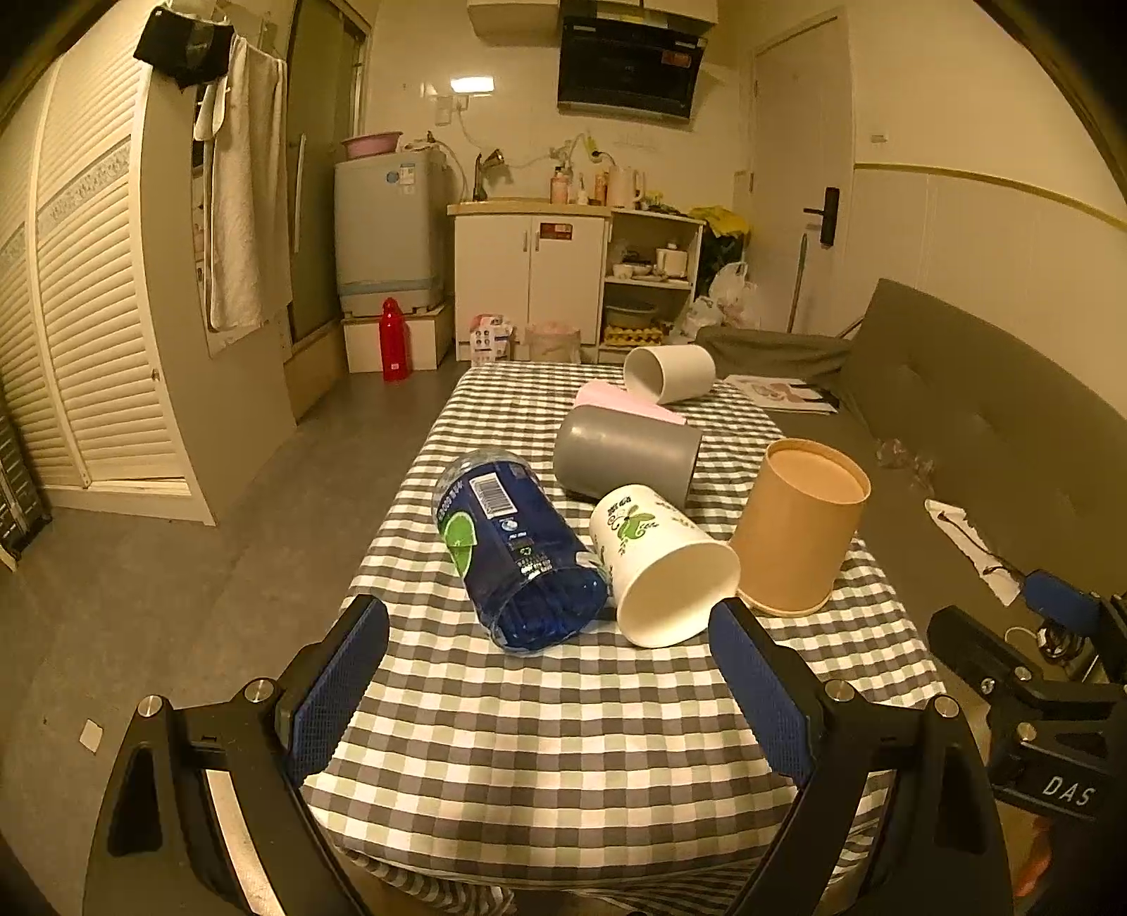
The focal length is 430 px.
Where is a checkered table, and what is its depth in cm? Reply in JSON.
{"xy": [564, 740], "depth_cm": 17.9}
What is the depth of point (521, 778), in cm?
16.1
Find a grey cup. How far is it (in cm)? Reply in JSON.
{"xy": [624, 462], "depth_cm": 29.8}
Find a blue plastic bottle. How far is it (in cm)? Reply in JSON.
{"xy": [518, 550], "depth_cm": 19.9}
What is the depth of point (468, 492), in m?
0.24
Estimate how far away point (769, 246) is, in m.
1.71
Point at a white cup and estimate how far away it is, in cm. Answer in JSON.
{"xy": [670, 374], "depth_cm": 46.6}
